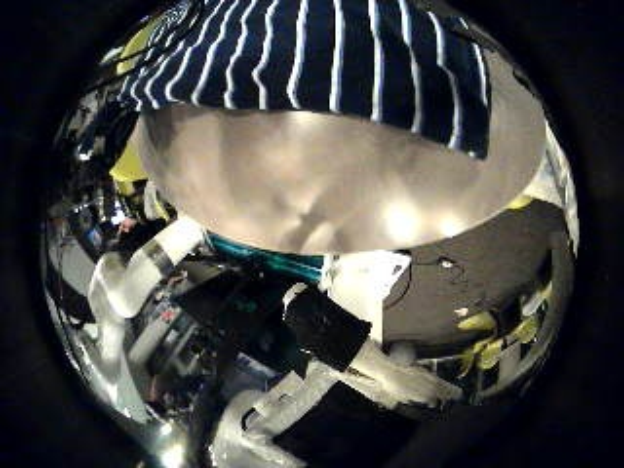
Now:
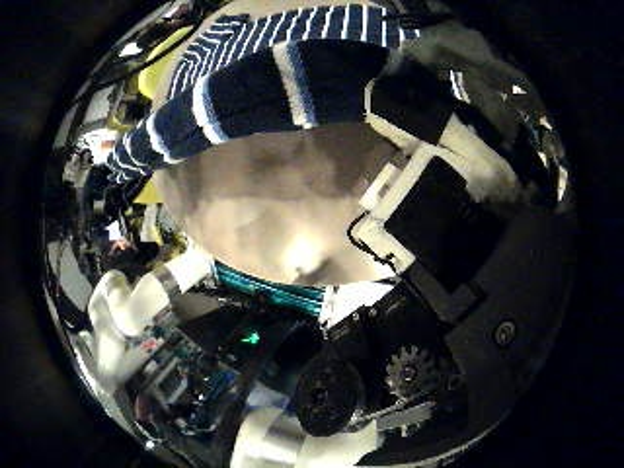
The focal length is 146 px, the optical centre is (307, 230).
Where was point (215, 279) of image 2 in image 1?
[209, 246]
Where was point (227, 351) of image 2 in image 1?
[217, 325]
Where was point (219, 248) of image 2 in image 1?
[200, 213]
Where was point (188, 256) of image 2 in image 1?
[177, 226]
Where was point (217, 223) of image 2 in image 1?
[192, 183]
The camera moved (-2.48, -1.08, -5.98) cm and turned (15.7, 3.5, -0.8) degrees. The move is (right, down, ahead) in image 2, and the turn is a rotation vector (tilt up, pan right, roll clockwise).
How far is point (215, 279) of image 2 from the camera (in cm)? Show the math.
Same point in image 1: (209, 246)
Lens distortion: too large to triangulate
Estimated depth ≈ 40.7 cm
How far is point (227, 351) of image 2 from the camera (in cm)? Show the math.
Same point in image 1: (217, 325)
Lens distortion: too large to triangulate
Estimated depth ≈ 21.4 cm
